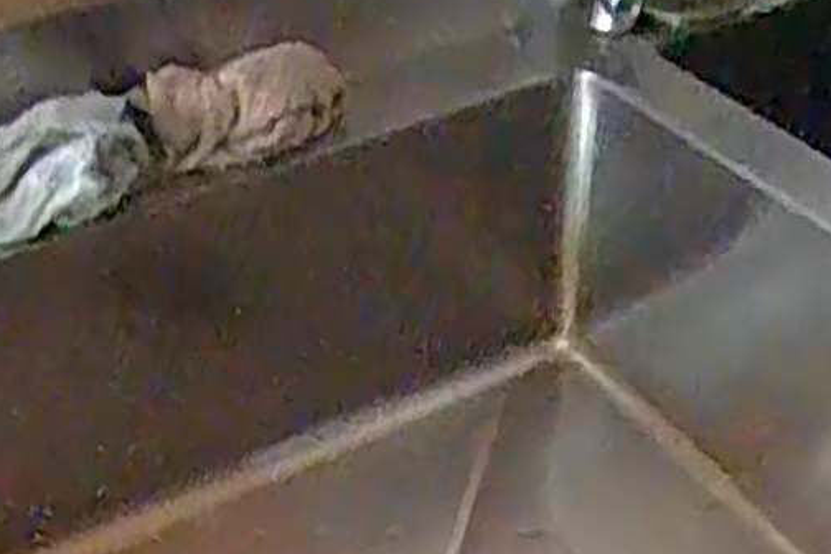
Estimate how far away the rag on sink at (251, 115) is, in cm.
76.5
